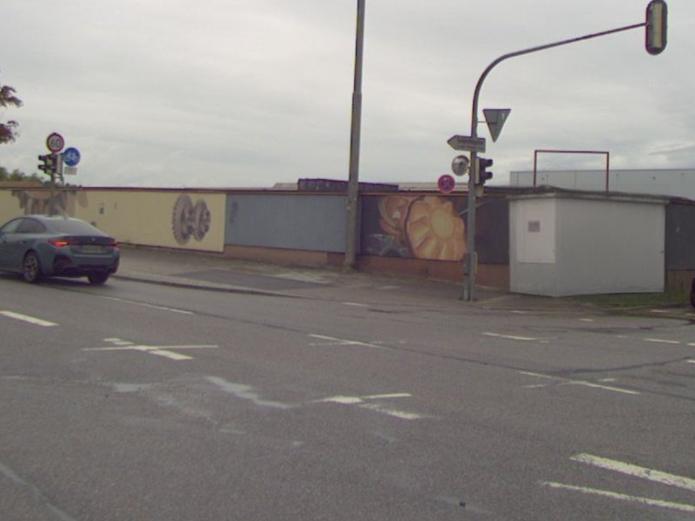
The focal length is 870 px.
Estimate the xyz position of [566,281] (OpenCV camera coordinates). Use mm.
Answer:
(5290, 480, 21460)

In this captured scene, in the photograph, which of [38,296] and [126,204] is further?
[126,204]

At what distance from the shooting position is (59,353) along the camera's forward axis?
8.79 m

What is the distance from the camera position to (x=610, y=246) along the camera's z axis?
21581mm

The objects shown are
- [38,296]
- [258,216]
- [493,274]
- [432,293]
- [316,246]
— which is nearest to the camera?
[38,296]

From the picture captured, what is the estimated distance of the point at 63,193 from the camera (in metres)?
37.4

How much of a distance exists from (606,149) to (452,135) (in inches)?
179

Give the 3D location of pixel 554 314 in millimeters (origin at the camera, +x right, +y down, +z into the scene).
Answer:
(4178, 1037, 17937)

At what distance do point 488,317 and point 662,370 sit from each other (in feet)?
20.2

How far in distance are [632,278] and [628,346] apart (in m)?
9.78

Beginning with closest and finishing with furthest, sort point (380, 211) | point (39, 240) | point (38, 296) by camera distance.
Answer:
point (38, 296) < point (39, 240) < point (380, 211)

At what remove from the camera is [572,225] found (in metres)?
21.4

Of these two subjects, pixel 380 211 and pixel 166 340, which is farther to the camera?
pixel 380 211

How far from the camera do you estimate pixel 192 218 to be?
31071mm

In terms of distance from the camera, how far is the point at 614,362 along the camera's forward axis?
10683mm

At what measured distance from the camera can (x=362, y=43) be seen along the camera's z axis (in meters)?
25.1

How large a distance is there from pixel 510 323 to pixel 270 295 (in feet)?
18.3

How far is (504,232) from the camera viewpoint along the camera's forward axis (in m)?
22.3

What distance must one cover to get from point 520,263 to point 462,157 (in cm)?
374

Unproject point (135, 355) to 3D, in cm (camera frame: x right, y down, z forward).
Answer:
(-221, 95, 899)

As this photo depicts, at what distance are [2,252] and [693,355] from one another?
1460cm

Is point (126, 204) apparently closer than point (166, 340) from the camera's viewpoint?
No

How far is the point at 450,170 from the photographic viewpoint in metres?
20.1
